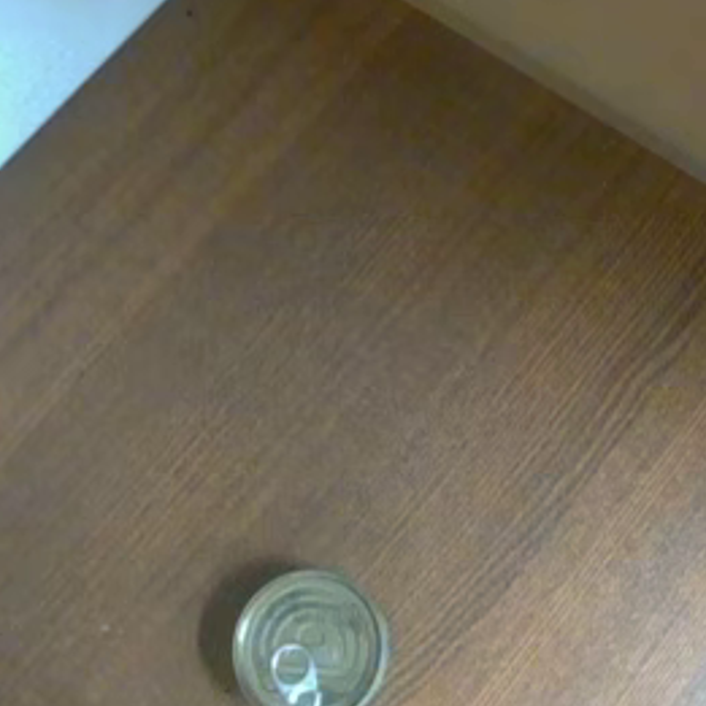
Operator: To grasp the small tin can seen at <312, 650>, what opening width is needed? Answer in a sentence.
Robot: Measured across, the small tin can seen at <312, 650> comes to 74 mm.
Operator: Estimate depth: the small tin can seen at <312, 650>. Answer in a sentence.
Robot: The small tin can seen at <312, 650> appears at a camera distance of 435 mm.
